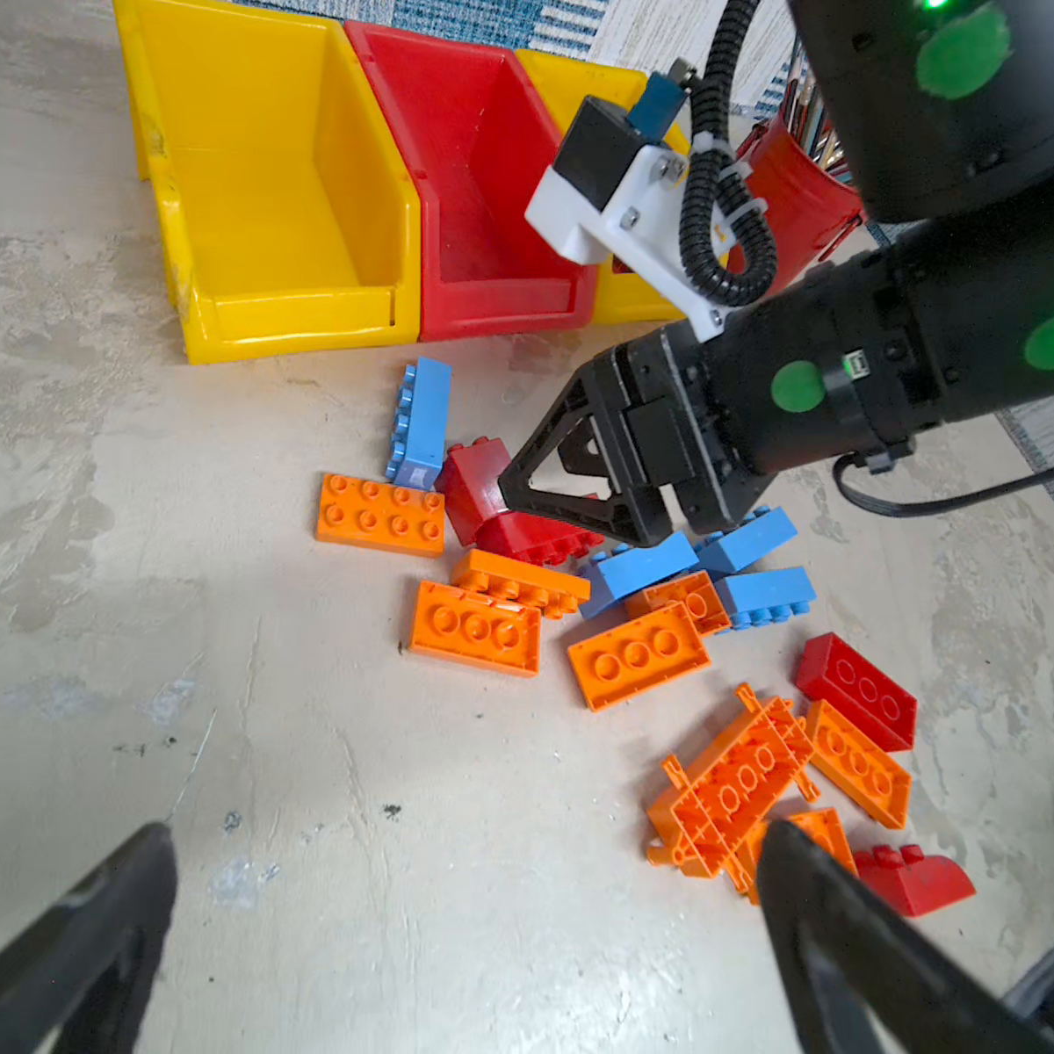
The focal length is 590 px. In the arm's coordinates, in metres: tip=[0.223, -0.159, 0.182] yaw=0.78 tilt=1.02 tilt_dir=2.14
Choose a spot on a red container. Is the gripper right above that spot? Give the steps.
Red container: pixel (465, 111)
Spot straight below the gripper: (314, 863)
Error right in the image ≈ 0.046 m
Error up in the image ≈ 0.431 m
Image right, in the arm's axes = (cos(yaw), sin(yaw)) = (cos(0.78), sin(0.78)) = (0.711, 0.703)
Image up, in the arm's axes = (-sin(yaw), cos(yaw)) = (-0.703, 0.711)
Move = error right · image right + error up · image up = 0.046 · (0.711, 0.703) + 0.431 · (-0.703, 0.711) = (-0.270, 0.339) m
New position = tip + move = (0.223, -0.159) + (-0.270, 0.339) = (-0.047, 0.180) m
Length of the move = √((-0.270)² + 0.339²) = 0.433 m
Lined up (within 0.02 m)? 0.433 ≥ 0.02, so no
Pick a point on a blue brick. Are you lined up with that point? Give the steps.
Blue brick: pixel (424, 393)
Spot straight below the gripper: (314, 863)
Error right in the image ≈ 0.027 m
Error up in the image ≈ 0.201 m
Image right, in the arm's axes = (cos(yaw), sin(yaw)) = (cos(0.78), sin(0.78)) = (0.711, 0.703)
Image up, in the arm's axes = (-sin(yaw), cos(yaw)) = (-0.703, 0.711)
Move = error right · image right + error up · image up = 0.027 · (0.711, 0.703) + 0.201 · (-0.703, 0.711) = (-0.122, 0.162) m
New position = tip + move = (0.223, -0.159) + (-0.122, 0.162) = (0.101, 0.003) m
Length of the move = √((-0.122)² + 0.162²) = 0.203 m
Lined up (within 0.02 m)? 0.203 ≥ 0.02, so no
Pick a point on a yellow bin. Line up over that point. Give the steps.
Yellow bin: pixel (266, 155)
Spot straight below the gripper: (314, 863)
Error right in the image ≈ -0.077 m
Error up in the image ≈ 0.373 m
Image right, in the arm's axes = (cos(yaw), sin(yaw)) = (cos(0.78), sin(0.78)) = (0.711, 0.703)
Image up, in the arm's axes = (-sin(yaw), cos(yaw)) = (-0.703, 0.711)
Move = error right · image right + error up · image up = -0.077 · (0.711, 0.703) + 0.373 · (-0.703, 0.711) = (-0.317, 0.211) m
New position = tip + move = (0.223, -0.159) + (-0.317, 0.211) = (-0.094, 0.052) m
Length of the move = √((-0.317)² + 0.211²) = 0.381 m
Lined up to begin with (within 0.02 m)? 0.381 ≥ 0.02, so no
